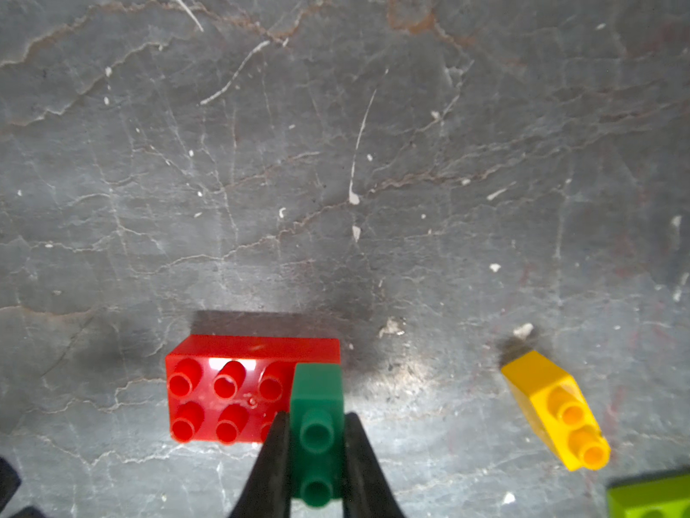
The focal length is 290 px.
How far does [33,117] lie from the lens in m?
0.104

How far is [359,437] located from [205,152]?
10.6 cm

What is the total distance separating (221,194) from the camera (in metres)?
0.111

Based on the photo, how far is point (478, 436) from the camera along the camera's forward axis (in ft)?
0.422

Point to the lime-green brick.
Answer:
[684,493]

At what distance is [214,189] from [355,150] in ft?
0.185

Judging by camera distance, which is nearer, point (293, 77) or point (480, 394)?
point (293, 77)

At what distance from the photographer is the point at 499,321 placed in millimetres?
121

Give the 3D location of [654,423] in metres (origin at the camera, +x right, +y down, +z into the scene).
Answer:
(0.126, 0.063, 0.130)

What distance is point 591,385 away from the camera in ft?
0.415

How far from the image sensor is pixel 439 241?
0.116 m

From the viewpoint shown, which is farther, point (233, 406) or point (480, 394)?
point (480, 394)

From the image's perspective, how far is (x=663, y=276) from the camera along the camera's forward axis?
121mm

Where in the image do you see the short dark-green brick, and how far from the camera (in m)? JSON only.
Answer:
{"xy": [318, 395], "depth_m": 0.083}

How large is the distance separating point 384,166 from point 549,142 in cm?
6.0

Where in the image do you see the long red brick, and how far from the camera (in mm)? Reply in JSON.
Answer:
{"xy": [218, 395], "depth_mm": 99}

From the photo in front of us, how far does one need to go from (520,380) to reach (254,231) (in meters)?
0.115

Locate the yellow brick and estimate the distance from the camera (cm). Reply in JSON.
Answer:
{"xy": [555, 403], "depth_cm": 10.5}

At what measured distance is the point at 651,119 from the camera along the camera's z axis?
0.112 metres

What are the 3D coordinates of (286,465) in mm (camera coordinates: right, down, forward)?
(-15, 48, 71)
